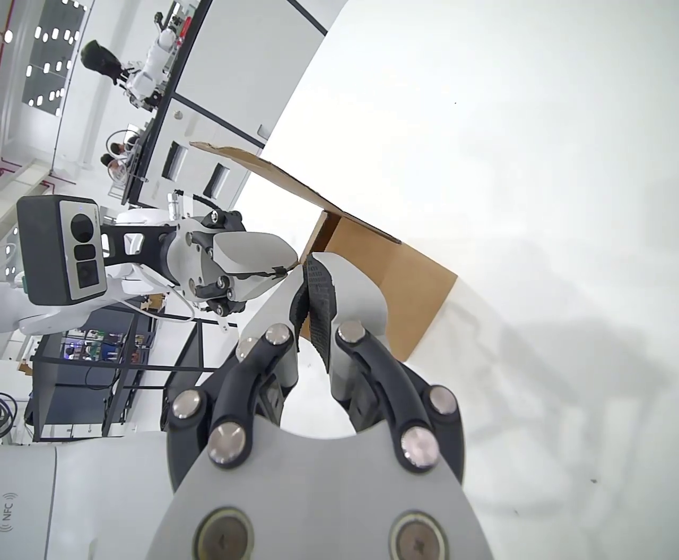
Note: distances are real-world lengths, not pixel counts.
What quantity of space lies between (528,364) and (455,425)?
0.117 metres

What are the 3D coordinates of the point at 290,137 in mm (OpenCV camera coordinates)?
(-87, -245, 484)

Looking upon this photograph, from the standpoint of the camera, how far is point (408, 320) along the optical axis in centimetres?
18.8

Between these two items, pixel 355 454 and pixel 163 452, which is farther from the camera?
pixel 163 452

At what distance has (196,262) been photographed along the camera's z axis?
0.660ft

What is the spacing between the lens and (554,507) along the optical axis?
11.4 centimetres

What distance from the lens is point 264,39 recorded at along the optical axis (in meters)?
0.668

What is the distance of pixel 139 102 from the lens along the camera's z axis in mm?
1655

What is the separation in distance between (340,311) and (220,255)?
12.3 cm

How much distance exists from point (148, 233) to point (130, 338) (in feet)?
4.477

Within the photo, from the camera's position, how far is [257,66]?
698 millimetres

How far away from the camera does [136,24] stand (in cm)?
457.4

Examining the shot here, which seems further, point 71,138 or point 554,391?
point 71,138

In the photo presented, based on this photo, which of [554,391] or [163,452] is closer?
[554,391]

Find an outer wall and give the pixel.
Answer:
(402, 287)

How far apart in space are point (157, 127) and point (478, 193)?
859 mm

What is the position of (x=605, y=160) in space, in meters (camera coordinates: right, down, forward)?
(0.159, -0.062, 0.137)

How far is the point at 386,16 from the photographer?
14.15 inches
